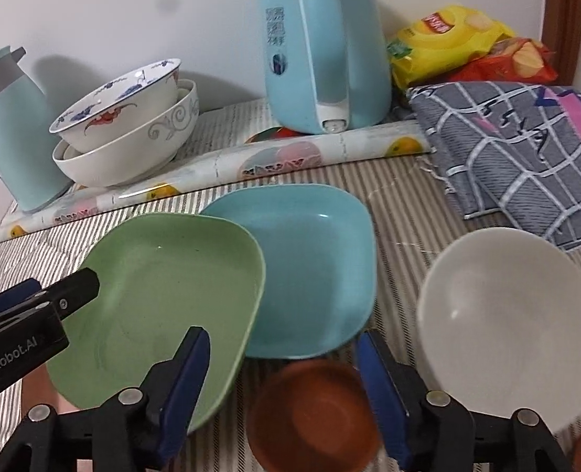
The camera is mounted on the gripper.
Q1. Please tell me whether the spot at column 506, row 120 or the spot at column 58, row 86 is farther from the camera.
A1. The spot at column 58, row 86.

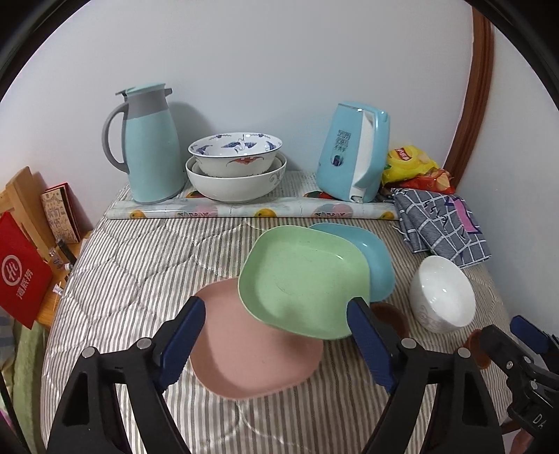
Q2. Please tell me whether the spot at column 332, row 128 or the spot at column 231, row 350 is farther from the camera.
A2. The spot at column 332, row 128.

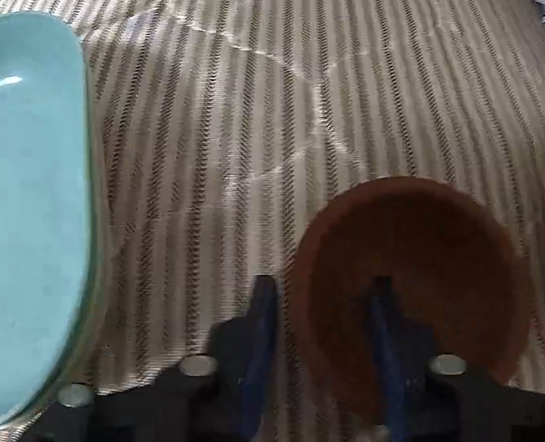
Q3. Please tell me whether the spot at column 43, row 262 or the spot at column 181, row 10 is farther from the camera.
A3. The spot at column 181, row 10.

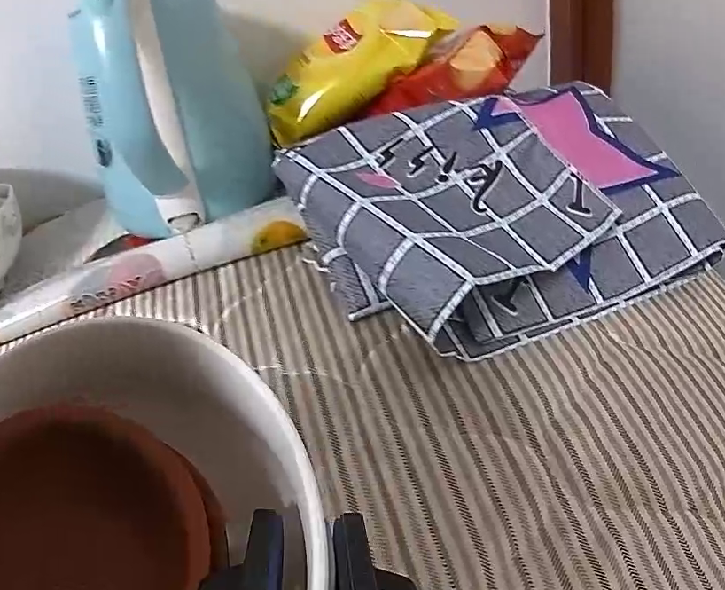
Q4. Please tell me whether the spot at column 48, row 146 or the spot at column 56, row 480 is farther from the camera.
A4. The spot at column 48, row 146.

